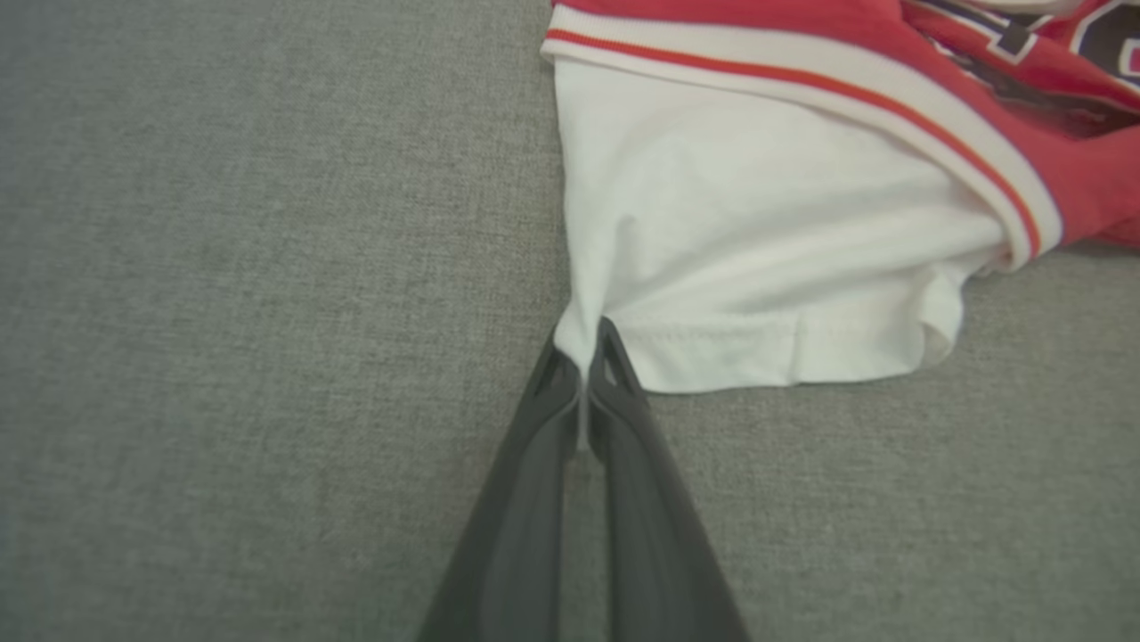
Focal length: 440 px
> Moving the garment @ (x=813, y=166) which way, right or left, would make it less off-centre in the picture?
left
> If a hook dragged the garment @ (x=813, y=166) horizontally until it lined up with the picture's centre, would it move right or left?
left
